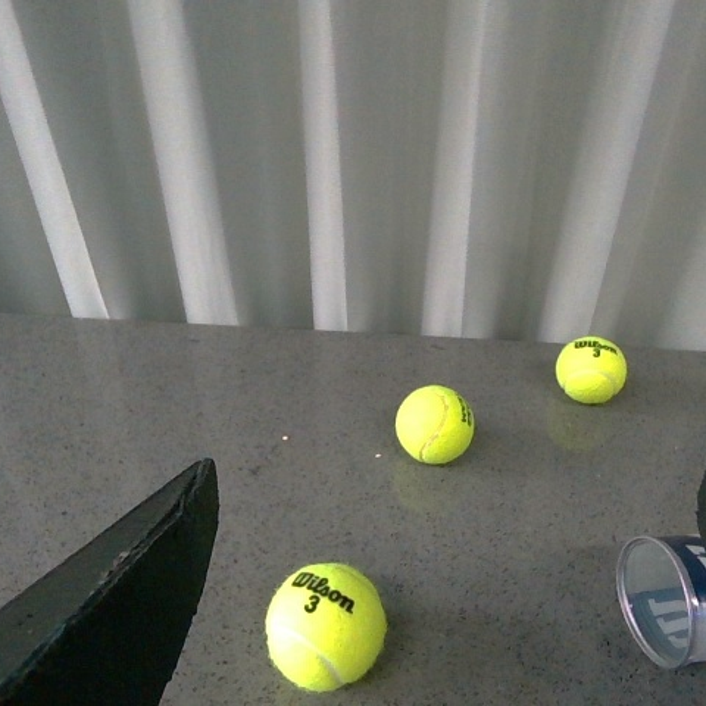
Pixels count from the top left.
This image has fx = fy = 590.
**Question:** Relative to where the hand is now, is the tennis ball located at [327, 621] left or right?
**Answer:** left

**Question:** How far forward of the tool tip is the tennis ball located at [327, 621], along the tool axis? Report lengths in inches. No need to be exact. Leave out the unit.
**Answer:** 5

